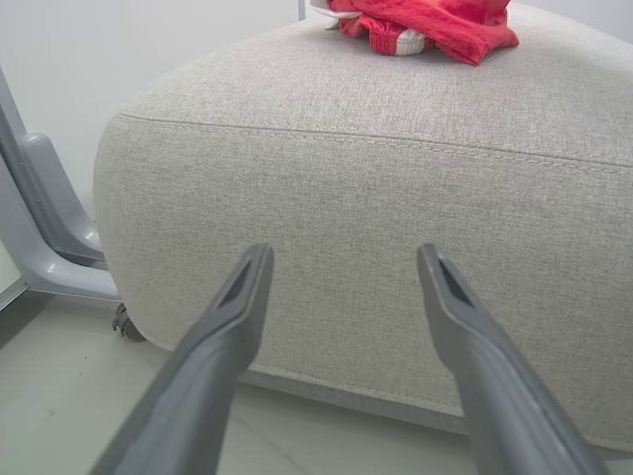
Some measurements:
depth of the surface at 501,32 (millimetres) = 275
lens-to-surface at 580,144 distance (millimetres) = 202
the surface at 211,415 to the surface at 277,235 dist (millimetres) = 193
measured depth of the surface at 277,235 (millimetres) = 260
farther object (the surface at 593,263 | the surface at 129,205) = surface at 129,205
distance camera to the surface at 13,149 (millimetres) = 508
